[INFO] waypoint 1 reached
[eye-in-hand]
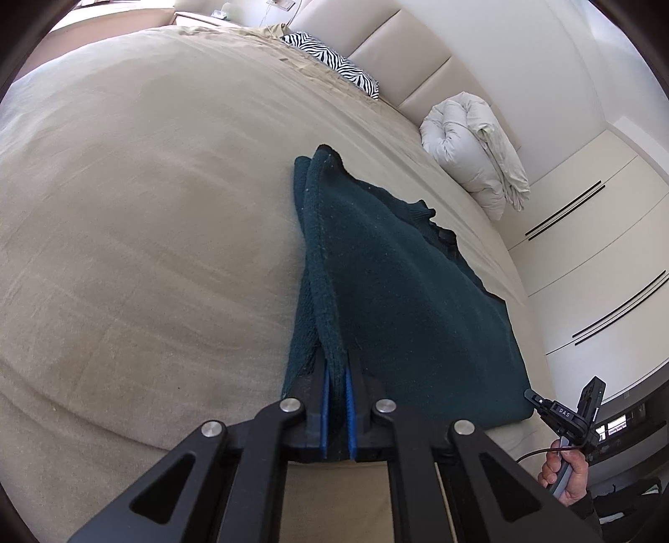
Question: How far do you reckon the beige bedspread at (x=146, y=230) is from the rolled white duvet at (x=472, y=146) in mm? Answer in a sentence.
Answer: It's about 1279 millimeters.

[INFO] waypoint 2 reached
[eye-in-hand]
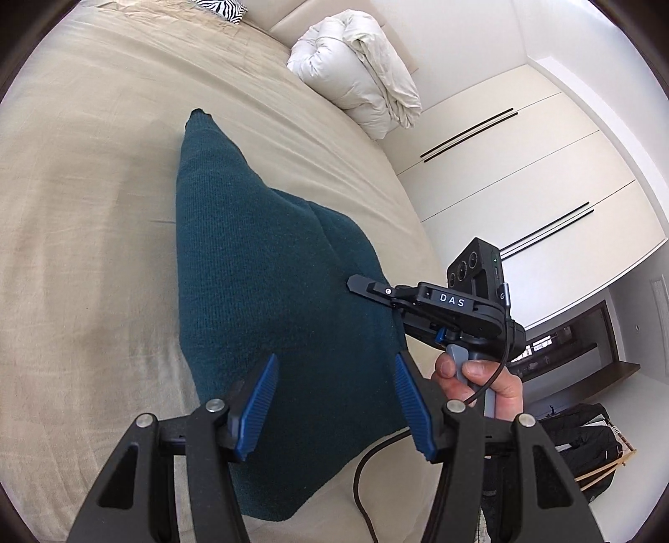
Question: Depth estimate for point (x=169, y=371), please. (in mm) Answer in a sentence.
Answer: The depth is 141 millimeters.

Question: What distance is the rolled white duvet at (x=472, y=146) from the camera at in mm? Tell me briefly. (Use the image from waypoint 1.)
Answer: Looks like 931 millimeters.

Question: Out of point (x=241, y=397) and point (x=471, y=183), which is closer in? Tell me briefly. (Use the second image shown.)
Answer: Should be point (x=241, y=397).

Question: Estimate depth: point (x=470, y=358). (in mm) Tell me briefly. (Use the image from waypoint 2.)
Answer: Approximately 245 millimeters.

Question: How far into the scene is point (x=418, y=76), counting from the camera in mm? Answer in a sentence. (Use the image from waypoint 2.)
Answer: It's roughly 1435 millimeters from the lens.

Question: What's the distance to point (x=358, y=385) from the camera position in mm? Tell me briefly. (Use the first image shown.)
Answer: Approximately 91 millimeters.

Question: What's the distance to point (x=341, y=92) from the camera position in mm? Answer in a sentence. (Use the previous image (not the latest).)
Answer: The depth is 661 millimeters.

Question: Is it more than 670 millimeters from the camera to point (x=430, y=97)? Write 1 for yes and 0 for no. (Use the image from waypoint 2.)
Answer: 1

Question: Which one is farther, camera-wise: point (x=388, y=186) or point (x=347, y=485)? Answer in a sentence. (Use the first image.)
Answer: My answer is point (x=388, y=186).

